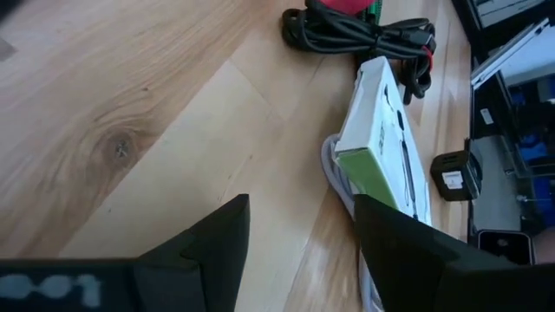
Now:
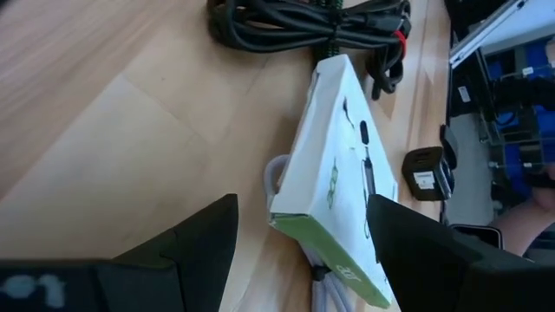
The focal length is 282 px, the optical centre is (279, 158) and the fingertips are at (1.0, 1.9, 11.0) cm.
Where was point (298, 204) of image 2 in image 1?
[359, 142]
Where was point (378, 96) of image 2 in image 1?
[409, 101]
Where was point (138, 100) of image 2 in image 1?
[238, 80]
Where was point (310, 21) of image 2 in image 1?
[359, 31]
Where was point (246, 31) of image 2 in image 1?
[312, 36]
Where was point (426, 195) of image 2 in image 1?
[454, 195]
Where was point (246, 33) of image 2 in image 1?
[312, 37]
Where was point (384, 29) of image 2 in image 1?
[415, 42]
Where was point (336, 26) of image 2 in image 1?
[377, 37]
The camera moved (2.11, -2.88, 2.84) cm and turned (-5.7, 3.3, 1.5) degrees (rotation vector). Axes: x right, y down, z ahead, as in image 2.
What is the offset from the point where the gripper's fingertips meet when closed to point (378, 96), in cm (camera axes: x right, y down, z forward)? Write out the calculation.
Match in image 1: (409, 101)
Lens distortion: small
Without the rotation = (409, 101) rotated by (5.7, -3.3, -1.5) degrees = (391, 70)
Disparity in y = 70 - 96 = -26 px
Pixels from centre = 70 - 158 = -88 px
Depth = (focal length * move down - pixels from centre * move ahead) / disparity = (282 * (-2.88) - (-88) * 2.84) / (-26) = (-812.16 - (-249.92)) / (-26) = -562.24 / (-26) = 21.6 cm
Right of the camera = (x - centre x) * depth / focal length = (378 - 279) * 21.6 / 282 = 7.6 cm
Down from the camera = (y - centre y) * depth / focal length = (96 - 158) * 21.6 / 282 = -4.7 cm
Offset = (right, down, depth) - fingertips = (7.6, -4.7, 21.6) - (1.0, 1.9, 11.0) = (6.6, -6.6, 10.6) cm
Would closing now pinch that exact spot? no
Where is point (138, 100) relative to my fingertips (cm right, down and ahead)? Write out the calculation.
Match in image 1: (238, 80)
Lens distortion: small
Without the rotation = (238, 80) rotated by (5.7, -3.3, -1.5) degrees = (217, 49)
Disparity in x = 217 - 138 = 79 px
Pixels from centre = 217 - 279 = -62 px
Depth = (focal length * move right - pixels from centre * move ahead) / disparity = (282 * 2.11 - (-62) * 2.84) / 79 = (595.02 - (-176.08)) / 79 = 771.1 / 79 = 9.8 cm
Right of the camera = (x - centre x) * depth / focal length = (138 - 279) * 9.8 / 282 = -4.9 cm
Down from the camera = (y - centre y) * depth / focal length = (100 - 158) * 9.8 / 282 = -2.0 cm
Offset = (right, down, depth) - fingertips = (-4.9, -2.0, 9.8) - (1.0, 1.9, 11.0) = (-5.9, -3.9, -1.2) cm
Would closing now pinch that exact spot? no
